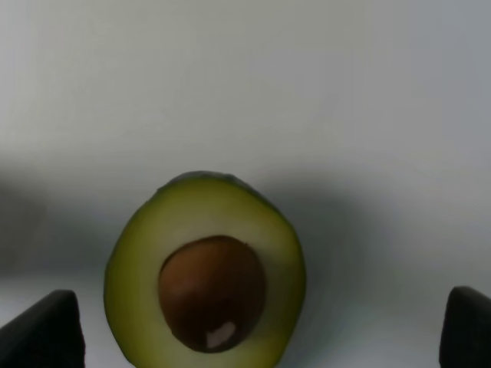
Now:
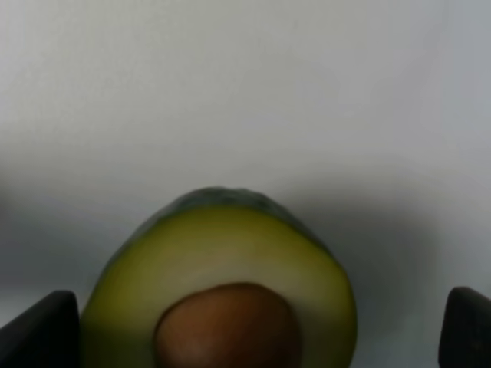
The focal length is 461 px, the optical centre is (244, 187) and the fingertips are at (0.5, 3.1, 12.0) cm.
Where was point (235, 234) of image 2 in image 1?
[211, 199]
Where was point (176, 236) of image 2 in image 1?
[171, 202]
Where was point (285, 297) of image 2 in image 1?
[249, 246]
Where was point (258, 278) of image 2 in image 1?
[230, 231]
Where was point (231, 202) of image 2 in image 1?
[207, 176]
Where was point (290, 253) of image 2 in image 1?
[251, 212]
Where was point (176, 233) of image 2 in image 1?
[171, 200]
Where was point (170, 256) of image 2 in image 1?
[167, 216]
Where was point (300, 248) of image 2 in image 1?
[258, 209]
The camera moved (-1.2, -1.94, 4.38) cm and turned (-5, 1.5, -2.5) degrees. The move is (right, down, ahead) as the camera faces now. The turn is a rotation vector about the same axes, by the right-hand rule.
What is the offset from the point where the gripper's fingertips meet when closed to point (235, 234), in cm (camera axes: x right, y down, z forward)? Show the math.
In image 1: (211, 199)
Lens distortion: small
With the camera's turn undone = (211, 199) rotated by (5, -1.5, 2.5) degrees = (199, 157)
Parallax in y = 157 - 234 = -77 px
Pixels from centre = 157 - 187 = -30 px
Depth = (focal length * move down - pixels from centre * move ahead) / parallax = (461 * (-1.94) - (-30) * 4.38) / (-77) = (-894.34 - (-131.4)) / (-77) = -762.94 / (-77) = 9.9 cm
Right of the camera = (x - centre x) * depth / focal length = (235 - 244) * 9.9 / 461 = -0.2 cm
Down from the camera = (y - centre y) * depth / focal length = (234 - 187) * 9.9 / 461 = 1.0 cm
Offset = (right, down, depth) - fingertips = (-0.2, 1.0, 9.9) - (0.5, 3.1, 12.0) = (-0.7, -2.1, -2.1) cm
Would closing now pinch that exact spot? no
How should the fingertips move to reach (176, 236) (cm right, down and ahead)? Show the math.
In image 1: (171, 202)
Lens distortion: small
With the camera's turn undone = (171, 202) rotated by (5, -1.5, 2.5) degrees = (159, 158)
Parallax in y = 158 - 236 = -78 px
Pixels from centre = 158 - 187 = -29 px
Depth = (focal length * move down - pixels from centre * move ahead) / parallax = (461 * (-1.94) - (-29) * 4.38) / (-78) = (-894.34 - (-127.02)) / (-78) = -767.32 / (-78) = 9.8 cm
Right of the camera = (x - centre x) * depth / focal length = (176 - 244) * 9.8 / 461 = -1.4 cm
Down from the camera = (y - centre y) * depth / focal length = (236 - 187) * 9.8 / 461 = 1.0 cm
Offset = (right, down, depth) - fingertips = (-1.4, 1.0, 9.8) - (0.5, 3.1, 12.0) = (-1.9, -2.1, -2.2) cm
Would closing now pinch that exact spot? no
